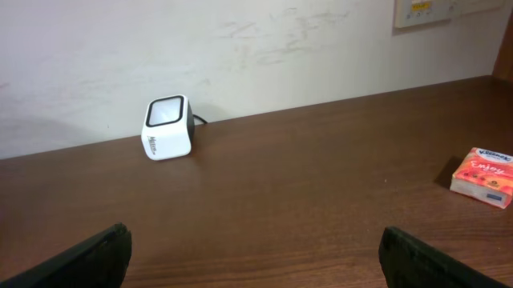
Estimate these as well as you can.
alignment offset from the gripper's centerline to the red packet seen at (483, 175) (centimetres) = 26.3 right, 8.6 down
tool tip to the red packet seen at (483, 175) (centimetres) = 33.3
